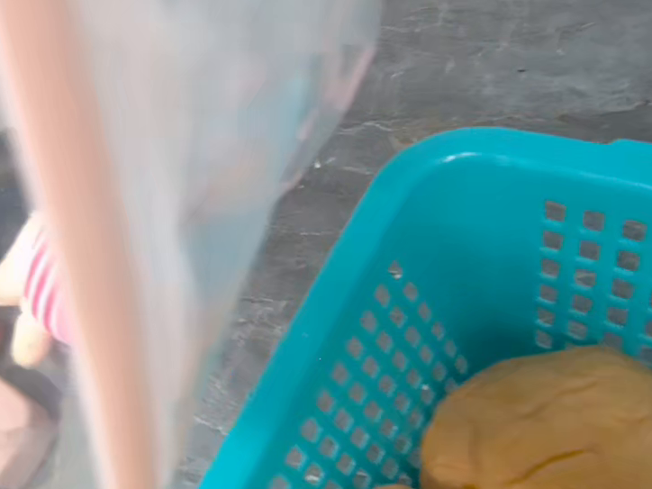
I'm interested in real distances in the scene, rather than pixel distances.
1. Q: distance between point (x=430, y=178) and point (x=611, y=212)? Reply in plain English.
I get 51 mm.
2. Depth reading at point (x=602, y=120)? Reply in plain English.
The depth is 360 mm.
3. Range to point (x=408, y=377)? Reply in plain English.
263 mm or so.
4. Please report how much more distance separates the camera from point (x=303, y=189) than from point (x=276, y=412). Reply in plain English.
Approximately 178 mm.
